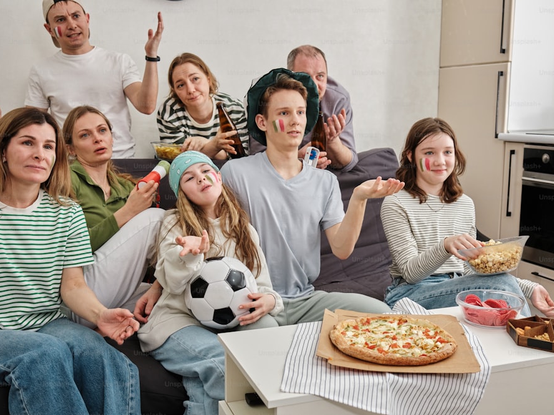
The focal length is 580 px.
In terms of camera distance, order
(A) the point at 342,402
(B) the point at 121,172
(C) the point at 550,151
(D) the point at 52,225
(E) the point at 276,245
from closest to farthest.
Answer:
(A) the point at 342,402 < (D) the point at 52,225 < (E) the point at 276,245 < (B) the point at 121,172 < (C) the point at 550,151

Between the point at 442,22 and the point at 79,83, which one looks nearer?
the point at 79,83

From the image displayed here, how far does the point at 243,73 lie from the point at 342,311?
211 centimetres

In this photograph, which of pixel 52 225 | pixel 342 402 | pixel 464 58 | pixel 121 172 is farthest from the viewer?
pixel 464 58

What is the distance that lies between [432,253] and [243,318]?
0.67 meters

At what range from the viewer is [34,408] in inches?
58.2

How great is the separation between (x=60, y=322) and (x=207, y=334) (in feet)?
1.46

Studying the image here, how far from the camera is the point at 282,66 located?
3.47m

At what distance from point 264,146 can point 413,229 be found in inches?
29.8

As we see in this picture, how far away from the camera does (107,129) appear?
220cm

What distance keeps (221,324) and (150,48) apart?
4.89 ft

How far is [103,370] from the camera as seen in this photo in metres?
1.60

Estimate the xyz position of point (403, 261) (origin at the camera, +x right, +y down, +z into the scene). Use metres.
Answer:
(0.46, 0.19, 2.08)

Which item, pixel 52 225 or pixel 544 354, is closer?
pixel 544 354

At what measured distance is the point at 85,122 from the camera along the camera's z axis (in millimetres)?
2160

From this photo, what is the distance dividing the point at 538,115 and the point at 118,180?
2500mm

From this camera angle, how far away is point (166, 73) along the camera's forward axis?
319 cm

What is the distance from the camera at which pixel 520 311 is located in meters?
1.66

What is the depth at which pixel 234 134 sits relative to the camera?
8.16 ft

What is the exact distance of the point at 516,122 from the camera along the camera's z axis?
3.40m

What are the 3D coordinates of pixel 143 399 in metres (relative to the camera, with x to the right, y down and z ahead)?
(-0.39, 0.56, 1.68)

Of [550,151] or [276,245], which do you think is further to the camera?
[550,151]

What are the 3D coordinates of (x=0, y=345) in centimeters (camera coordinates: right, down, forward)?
(-73, 37, 154)
